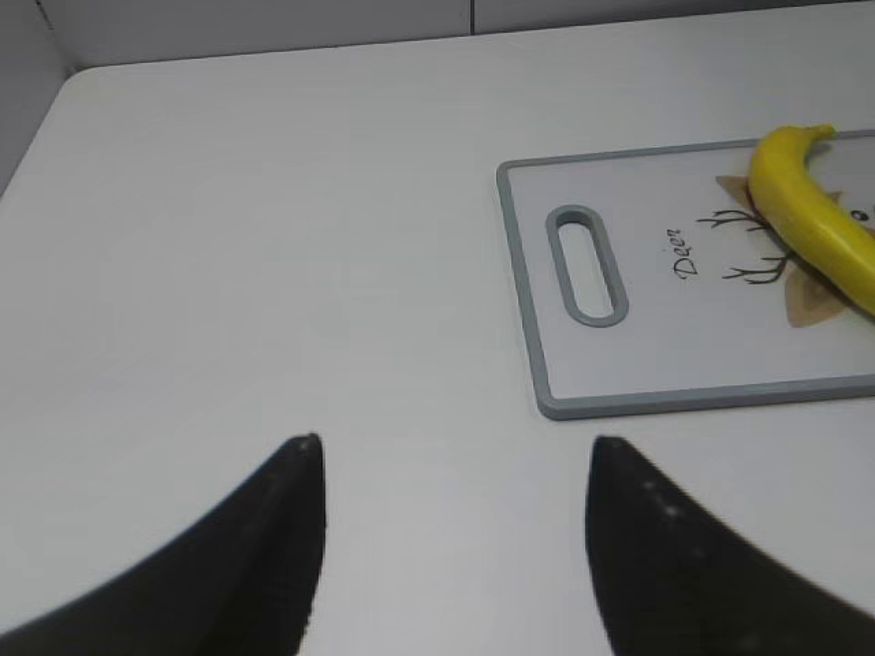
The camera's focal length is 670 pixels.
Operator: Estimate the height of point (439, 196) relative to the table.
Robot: Approx. 0.0 cm.
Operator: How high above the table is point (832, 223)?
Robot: Approx. 4.1 cm.
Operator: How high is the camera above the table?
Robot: Approx. 33.7 cm.
